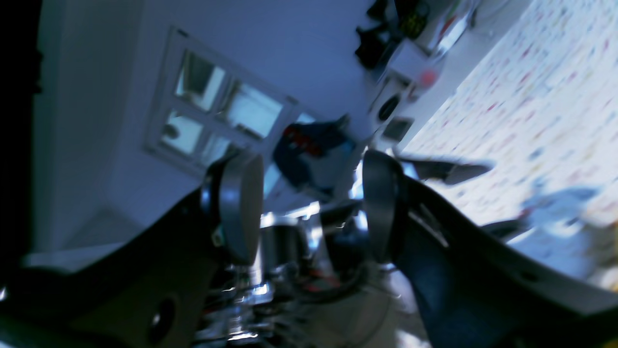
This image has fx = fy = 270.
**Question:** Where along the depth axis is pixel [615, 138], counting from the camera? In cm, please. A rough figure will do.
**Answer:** 26 centimeters.

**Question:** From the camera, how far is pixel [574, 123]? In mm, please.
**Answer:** 309 millimeters.

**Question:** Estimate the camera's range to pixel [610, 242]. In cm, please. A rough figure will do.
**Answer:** 22 centimeters.

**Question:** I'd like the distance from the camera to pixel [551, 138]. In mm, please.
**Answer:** 324 millimeters.

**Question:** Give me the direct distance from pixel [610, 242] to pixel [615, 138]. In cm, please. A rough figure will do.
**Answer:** 12 centimeters.

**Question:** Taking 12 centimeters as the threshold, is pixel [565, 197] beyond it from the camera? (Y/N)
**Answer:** Y.

